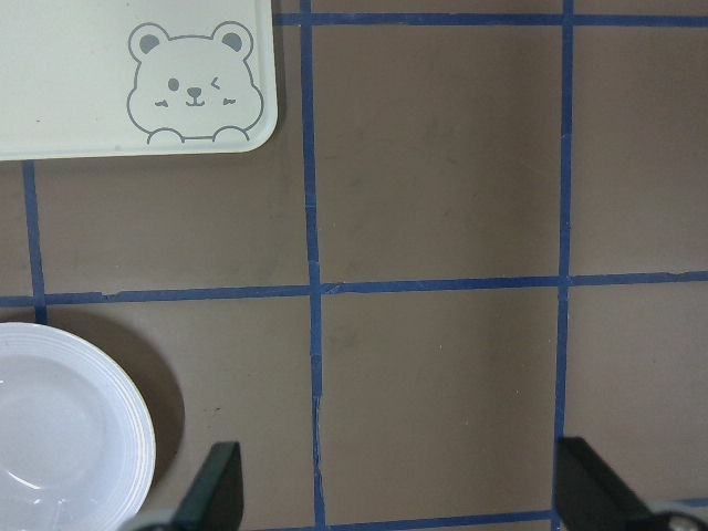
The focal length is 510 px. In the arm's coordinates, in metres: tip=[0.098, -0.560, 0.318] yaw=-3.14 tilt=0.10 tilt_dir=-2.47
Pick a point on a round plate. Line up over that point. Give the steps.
Round plate: at (77, 437)
Spot straight below the gripper: (344, 309)
Error right in the image ≈ -0.249 m
Error up in the image ≈ -0.111 m
Image right, in the arm's axes = (cos(yaw), sin(yaw)) = (cos(-3.14), sin(-3.14)) = (-1.000, -0.002)
Image up, in the arm's axes = (-sin(yaw), cos(yaw)) = (0.002, -1.000)
Move = error right × image right + error up × image up = -0.249 × (-1.000, -0.002) + (-0.111) × (0.002, -1.000) = (0.249, 0.111) m
Target = tip + move = (0.098, -0.560) + (0.249, 0.111) = (0.347, -0.449) m
Length of the move = √(0.249² + 0.111²) = 0.273 m
Lined up already (within 0.02 m)? 0.273 ≥ 0.02, so no
